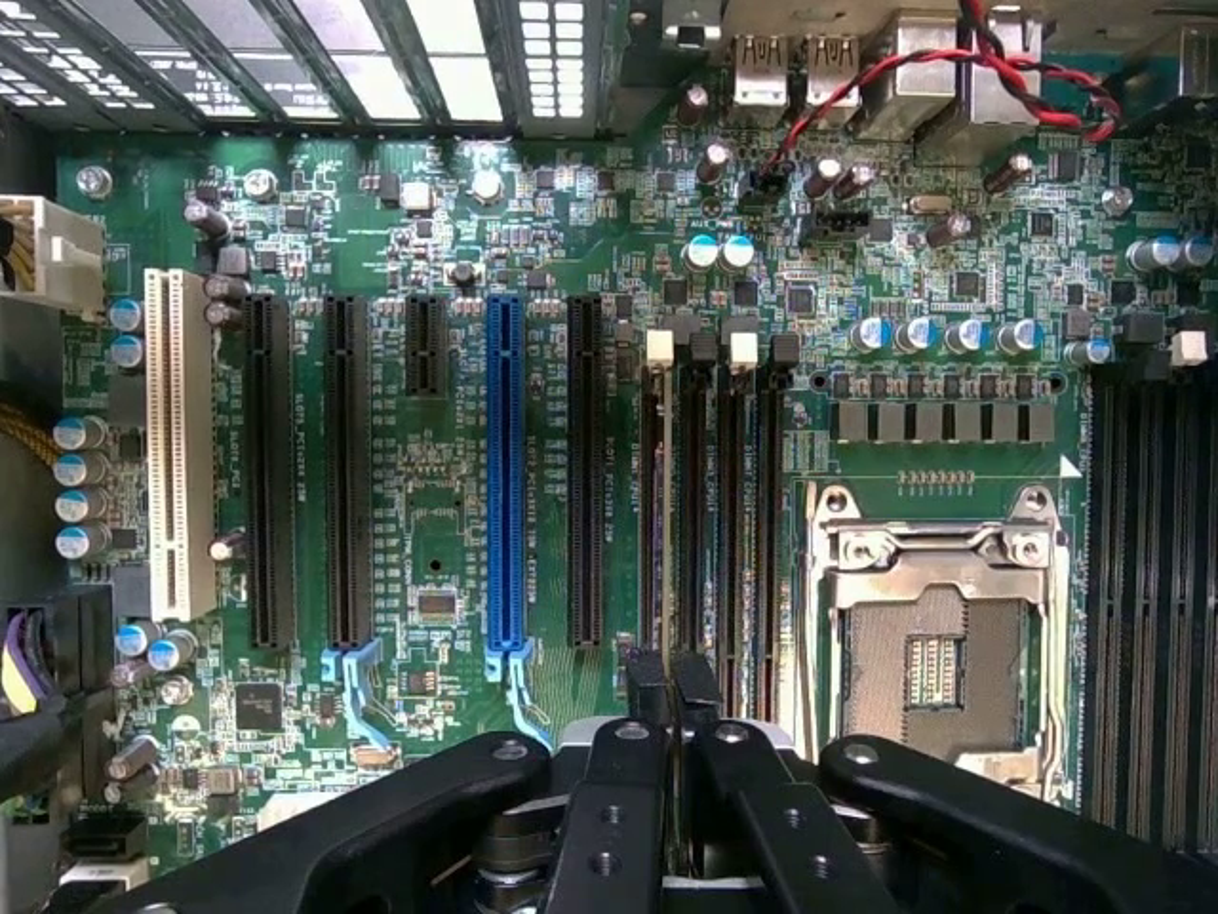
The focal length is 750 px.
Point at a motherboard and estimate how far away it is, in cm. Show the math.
Pixel: (463, 423)
Endpoints: (68, 506), (1089, 433)
Size in the image = √((1089 − 68)² + (506 − 433)²) = 1024 px
Real size ≈ 26.9 cm
Distance from the camera = focal length × real size / size in the image = 750 × 26.9 / 1024 = 19.7 cm
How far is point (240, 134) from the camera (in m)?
0.19
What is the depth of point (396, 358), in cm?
19.6
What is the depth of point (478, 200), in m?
0.20
